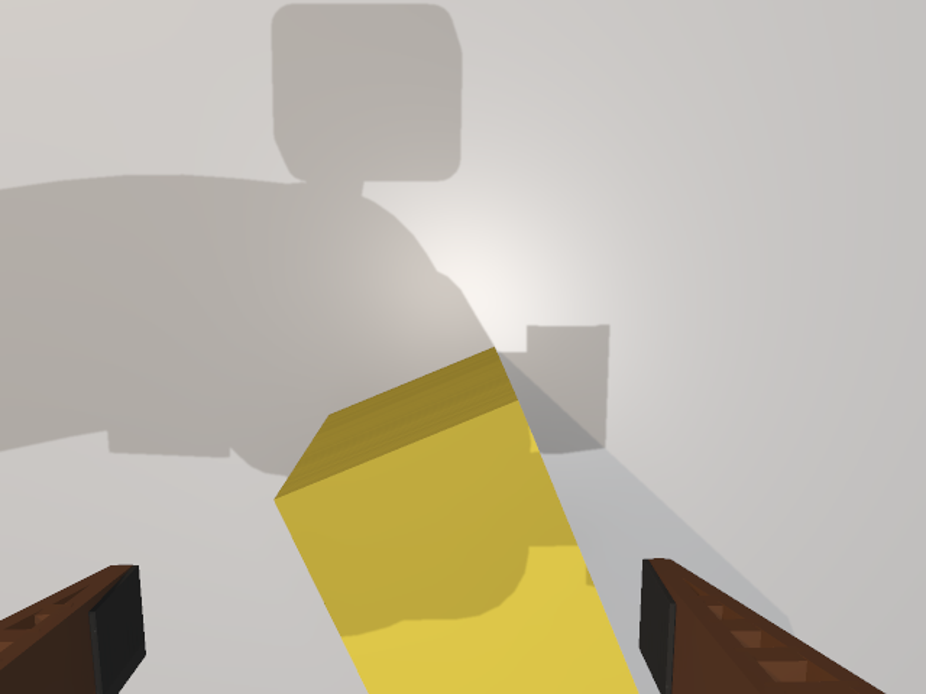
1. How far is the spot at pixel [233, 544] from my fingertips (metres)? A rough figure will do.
0.10 m.
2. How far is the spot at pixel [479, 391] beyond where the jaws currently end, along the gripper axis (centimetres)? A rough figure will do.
4 cm.
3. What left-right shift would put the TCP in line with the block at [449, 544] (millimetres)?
10 mm to the right.
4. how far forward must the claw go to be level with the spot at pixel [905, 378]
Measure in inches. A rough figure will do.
3 in.
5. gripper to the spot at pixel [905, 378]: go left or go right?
Right.
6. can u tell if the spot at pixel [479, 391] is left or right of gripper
Right.
